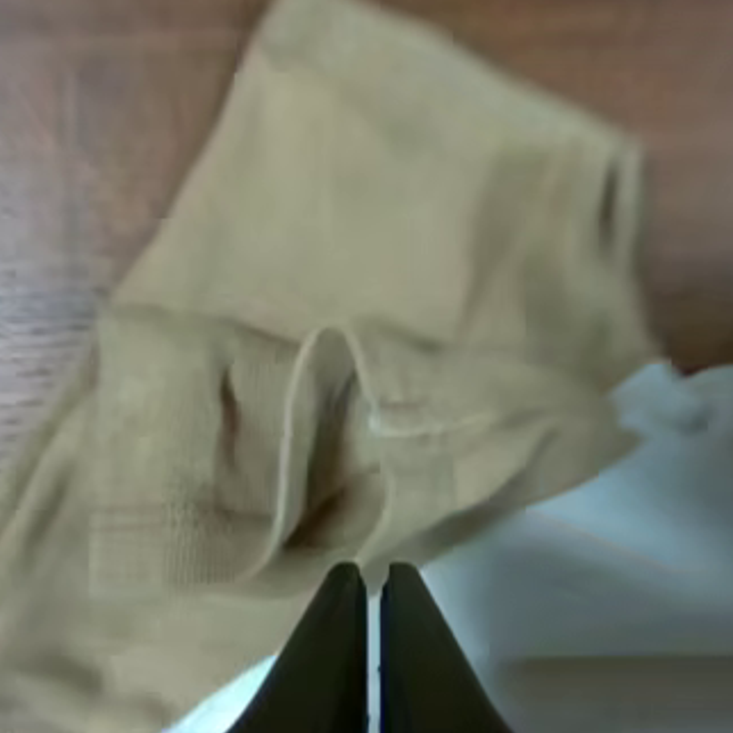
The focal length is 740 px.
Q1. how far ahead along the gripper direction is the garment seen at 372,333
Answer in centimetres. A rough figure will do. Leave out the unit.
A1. 6

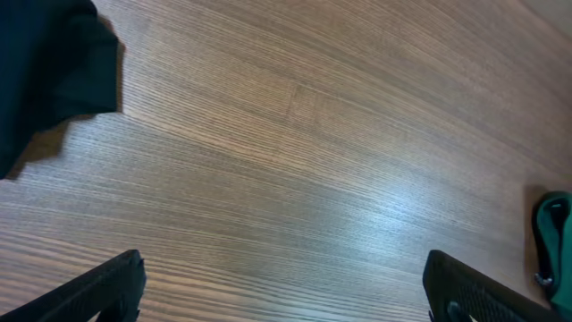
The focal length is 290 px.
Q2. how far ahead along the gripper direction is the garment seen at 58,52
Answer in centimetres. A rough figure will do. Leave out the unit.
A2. 16

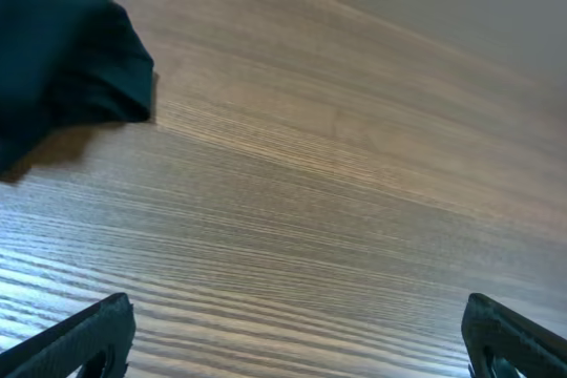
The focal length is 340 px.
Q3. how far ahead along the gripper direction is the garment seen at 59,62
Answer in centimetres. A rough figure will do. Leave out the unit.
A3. 16

